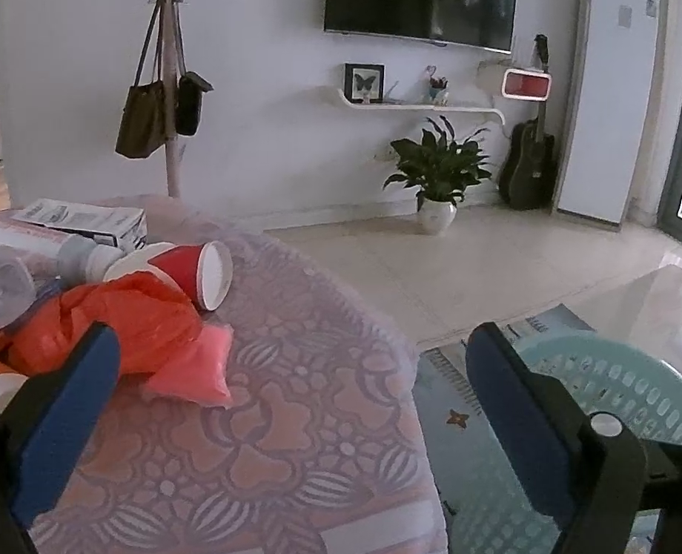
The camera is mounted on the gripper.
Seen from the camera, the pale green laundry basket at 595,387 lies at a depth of 45 cm.
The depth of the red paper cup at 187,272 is 30 cm.
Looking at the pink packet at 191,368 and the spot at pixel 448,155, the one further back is the spot at pixel 448,155.
